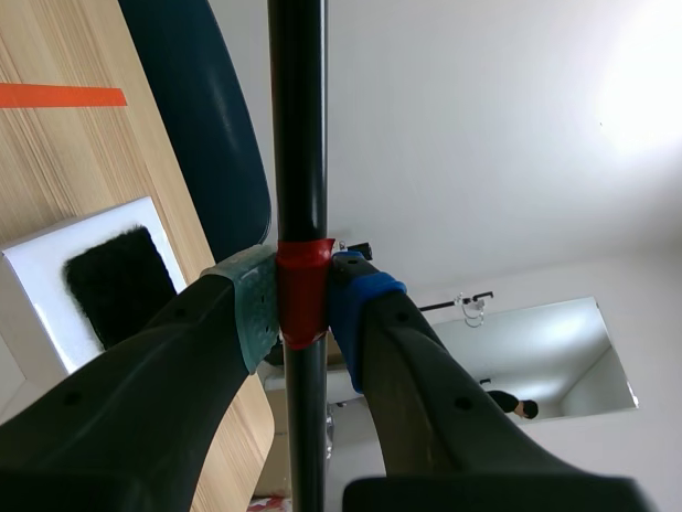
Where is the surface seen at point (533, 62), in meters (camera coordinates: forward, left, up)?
(1.332, -0.604, 0.608)

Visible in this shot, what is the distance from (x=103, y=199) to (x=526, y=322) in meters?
2.301

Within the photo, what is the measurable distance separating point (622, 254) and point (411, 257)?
114.2 centimetres

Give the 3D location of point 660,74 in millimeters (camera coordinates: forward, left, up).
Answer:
(1396, -1057, 601)

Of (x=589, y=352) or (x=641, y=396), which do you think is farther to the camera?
(x=589, y=352)

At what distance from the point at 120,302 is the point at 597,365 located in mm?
2692

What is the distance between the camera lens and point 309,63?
9.5 cm

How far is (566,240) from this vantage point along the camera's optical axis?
6.766 feet

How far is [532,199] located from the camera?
1814 millimetres

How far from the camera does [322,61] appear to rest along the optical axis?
0.097m

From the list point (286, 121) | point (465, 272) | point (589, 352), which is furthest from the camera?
point (589, 352)

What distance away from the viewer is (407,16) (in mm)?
1201

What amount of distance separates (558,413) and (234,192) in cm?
267.8

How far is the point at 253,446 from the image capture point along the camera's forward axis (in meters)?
0.627

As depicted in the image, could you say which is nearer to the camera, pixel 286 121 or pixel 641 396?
pixel 286 121

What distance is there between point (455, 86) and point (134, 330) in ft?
4.344

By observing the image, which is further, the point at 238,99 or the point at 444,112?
the point at 444,112

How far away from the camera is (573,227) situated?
1989 mm

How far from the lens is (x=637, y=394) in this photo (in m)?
2.103

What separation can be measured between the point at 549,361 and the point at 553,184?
4.162ft

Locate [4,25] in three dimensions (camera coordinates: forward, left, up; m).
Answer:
(0.357, 0.280, 0.192)

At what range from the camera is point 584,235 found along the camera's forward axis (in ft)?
6.705

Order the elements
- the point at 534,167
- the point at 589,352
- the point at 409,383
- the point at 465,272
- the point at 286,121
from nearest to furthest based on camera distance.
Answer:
the point at 409,383 → the point at 286,121 → the point at 534,167 → the point at 465,272 → the point at 589,352
